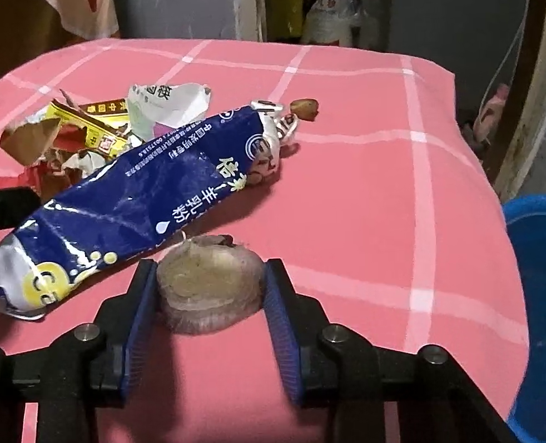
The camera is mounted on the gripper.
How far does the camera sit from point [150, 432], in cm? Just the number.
9.6
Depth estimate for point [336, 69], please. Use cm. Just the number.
28.1
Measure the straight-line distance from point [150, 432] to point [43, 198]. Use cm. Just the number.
11.7
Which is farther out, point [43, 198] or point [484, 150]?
point [484, 150]
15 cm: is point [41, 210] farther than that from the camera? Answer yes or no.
no
